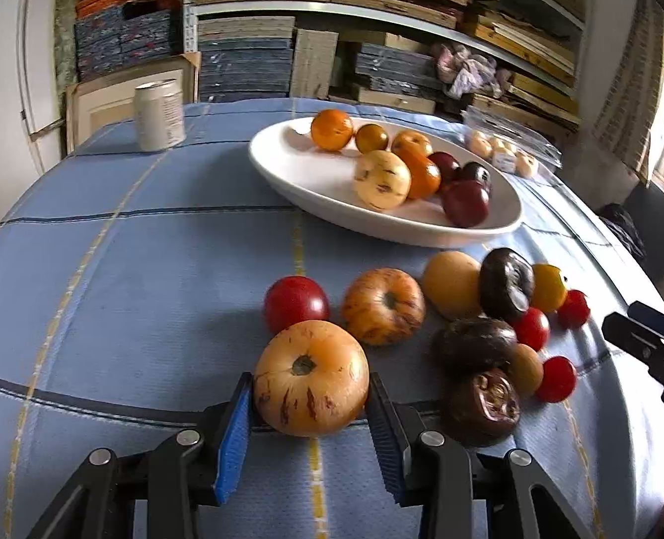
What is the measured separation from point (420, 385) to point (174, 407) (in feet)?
0.388

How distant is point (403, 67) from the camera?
109.5 cm

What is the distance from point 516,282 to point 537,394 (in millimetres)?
68

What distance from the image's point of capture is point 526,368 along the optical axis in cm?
12.7

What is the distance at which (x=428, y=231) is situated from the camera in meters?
0.174

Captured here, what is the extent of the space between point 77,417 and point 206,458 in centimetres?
9.6

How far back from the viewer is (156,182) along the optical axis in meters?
0.255

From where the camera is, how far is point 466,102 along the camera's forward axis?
3.683 ft

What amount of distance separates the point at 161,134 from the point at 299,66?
1053 mm

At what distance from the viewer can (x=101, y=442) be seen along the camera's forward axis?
0.298ft

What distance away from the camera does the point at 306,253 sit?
200mm

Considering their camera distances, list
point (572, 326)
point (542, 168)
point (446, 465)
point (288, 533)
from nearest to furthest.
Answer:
point (446, 465) < point (288, 533) < point (572, 326) < point (542, 168)

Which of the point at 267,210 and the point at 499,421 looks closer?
the point at 499,421

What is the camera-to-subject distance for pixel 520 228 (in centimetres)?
27.8

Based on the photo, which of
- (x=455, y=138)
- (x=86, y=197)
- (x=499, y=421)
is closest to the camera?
(x=499, y=421)

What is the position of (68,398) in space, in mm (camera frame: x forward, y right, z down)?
(100, -132, 61)

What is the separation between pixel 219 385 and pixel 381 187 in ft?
0.529

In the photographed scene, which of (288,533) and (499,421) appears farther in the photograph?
(499,421)

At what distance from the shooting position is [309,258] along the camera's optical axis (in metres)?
0.196

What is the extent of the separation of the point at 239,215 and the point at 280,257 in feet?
0.193

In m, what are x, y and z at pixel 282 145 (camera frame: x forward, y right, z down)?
(0.294, -0.048, -0.129)

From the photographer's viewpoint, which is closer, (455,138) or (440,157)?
(440,157)

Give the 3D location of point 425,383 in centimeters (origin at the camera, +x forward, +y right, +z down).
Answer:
(14.0, 4.7, 5.6)
